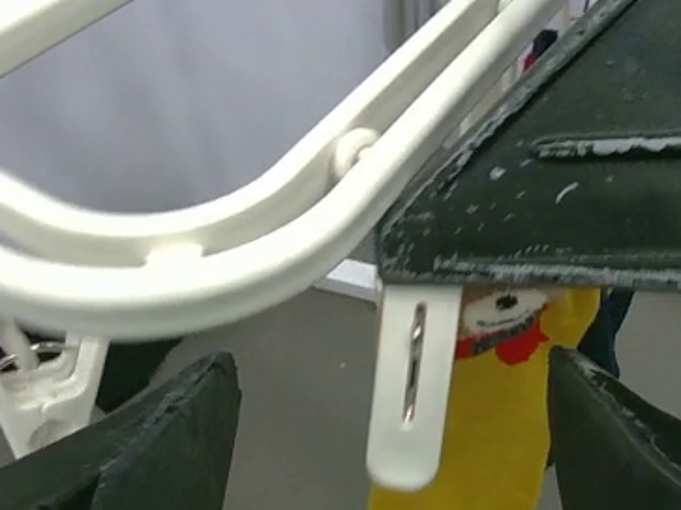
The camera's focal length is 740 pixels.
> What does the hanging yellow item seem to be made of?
It seems to be made of soft fabric.
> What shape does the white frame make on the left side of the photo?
a rounded curve
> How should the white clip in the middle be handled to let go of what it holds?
Squeeze its top end gently so it opens, rather than pulling on the item it holds.
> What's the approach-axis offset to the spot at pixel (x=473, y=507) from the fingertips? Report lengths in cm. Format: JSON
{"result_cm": 4.4}
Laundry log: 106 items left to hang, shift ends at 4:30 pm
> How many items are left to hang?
106 items
